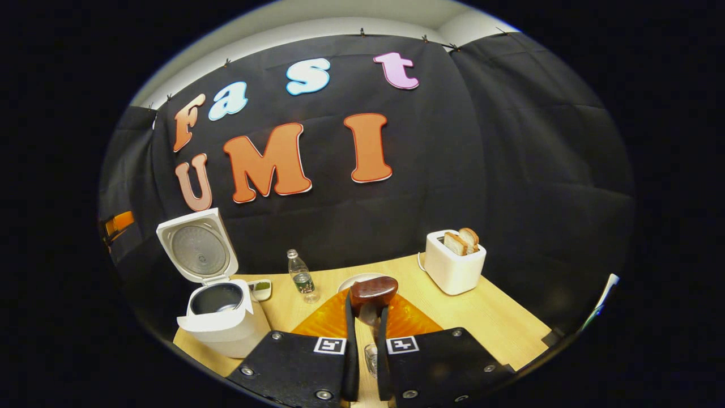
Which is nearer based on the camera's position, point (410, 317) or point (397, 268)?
point (410, 317)

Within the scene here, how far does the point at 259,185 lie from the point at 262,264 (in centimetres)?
43.2

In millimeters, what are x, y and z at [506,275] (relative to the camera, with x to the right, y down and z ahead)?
(666, 355, 601)

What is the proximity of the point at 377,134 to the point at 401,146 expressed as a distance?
11.0 cm

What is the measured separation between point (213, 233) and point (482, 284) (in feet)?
2.739

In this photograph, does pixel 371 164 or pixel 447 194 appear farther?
pixel 447 194

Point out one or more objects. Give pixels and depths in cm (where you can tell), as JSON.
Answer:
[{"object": "light wooden table", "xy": [487, 317], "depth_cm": 31.4}, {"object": "white rice cooker", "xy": [218, 317]}, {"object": "dark-brown wooden spoon", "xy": [373, 292], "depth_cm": 10.5}]

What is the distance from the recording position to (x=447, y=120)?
2.123 ft

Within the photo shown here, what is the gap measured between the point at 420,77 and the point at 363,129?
16.23 inches

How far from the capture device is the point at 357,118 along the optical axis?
2.014 ft

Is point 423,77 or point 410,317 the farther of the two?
point 423,77

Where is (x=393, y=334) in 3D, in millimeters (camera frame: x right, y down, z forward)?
(16, 76, 74)

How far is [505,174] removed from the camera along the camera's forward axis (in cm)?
59.0

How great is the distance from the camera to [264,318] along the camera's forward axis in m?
0.353

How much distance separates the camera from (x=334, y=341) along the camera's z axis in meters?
0.063

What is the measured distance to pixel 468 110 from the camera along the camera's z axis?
63.5 centimetres

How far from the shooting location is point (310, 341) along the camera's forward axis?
0.061m

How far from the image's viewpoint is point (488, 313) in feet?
1.079
